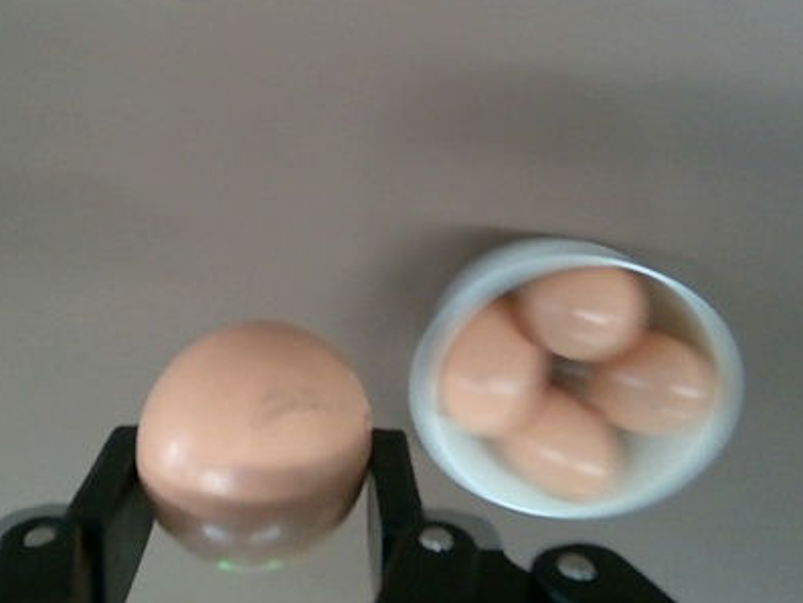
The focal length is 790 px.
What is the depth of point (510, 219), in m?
0.328
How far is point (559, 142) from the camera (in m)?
0.316
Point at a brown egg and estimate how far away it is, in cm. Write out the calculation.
Location: (253, 438)
Edges: (253, 322), (253, 563)
Apparent size = 563 - 322 = 241 px
Actual size ≈ 4.3 cm
Depth = focal length · actual size / apparent size = 790 · 4.3 / 241 = 14.1 cm
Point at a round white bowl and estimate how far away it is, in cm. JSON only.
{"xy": [427, 397], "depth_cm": 33.2}
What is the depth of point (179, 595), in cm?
40.8
